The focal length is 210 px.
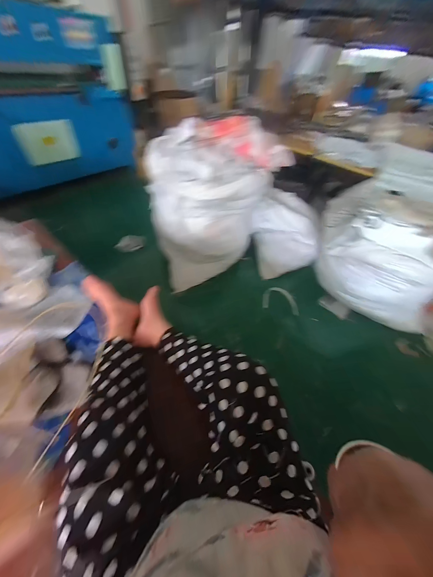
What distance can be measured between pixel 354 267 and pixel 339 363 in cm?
83.0

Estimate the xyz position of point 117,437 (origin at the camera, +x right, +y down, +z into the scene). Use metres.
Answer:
(-0.188, 0.281, 0.390)

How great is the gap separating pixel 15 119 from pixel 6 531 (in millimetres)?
2922

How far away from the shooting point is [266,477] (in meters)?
0.345

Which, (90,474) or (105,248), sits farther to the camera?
(105,248)

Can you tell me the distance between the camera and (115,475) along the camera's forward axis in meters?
0.356

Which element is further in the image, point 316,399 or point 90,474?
point 316,399

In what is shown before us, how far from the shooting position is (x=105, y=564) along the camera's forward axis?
0.288 metres

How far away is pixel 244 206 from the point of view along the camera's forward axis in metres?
1.576

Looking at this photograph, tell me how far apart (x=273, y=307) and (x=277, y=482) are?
155.0 centimetres

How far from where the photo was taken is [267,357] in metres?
1.856

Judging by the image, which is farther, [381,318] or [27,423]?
[381,318]

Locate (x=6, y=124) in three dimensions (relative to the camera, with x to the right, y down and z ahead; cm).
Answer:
(-183.8, -143.2, 180.2)

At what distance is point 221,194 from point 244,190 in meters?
0.178

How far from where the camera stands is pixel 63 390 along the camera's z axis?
548 millimetres

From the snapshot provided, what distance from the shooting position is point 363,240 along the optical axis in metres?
1.320

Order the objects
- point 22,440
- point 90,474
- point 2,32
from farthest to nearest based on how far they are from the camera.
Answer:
point 2,32 > point 22,440 > point 90,474

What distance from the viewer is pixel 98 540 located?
0.991 feet

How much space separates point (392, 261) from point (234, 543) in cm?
157.7

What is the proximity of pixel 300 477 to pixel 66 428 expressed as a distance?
513 millimetres

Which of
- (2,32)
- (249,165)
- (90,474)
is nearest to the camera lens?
(90,474)

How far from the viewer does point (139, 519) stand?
12.90 inches

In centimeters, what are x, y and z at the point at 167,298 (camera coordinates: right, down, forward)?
(-53.1, 10.5, 222.4)
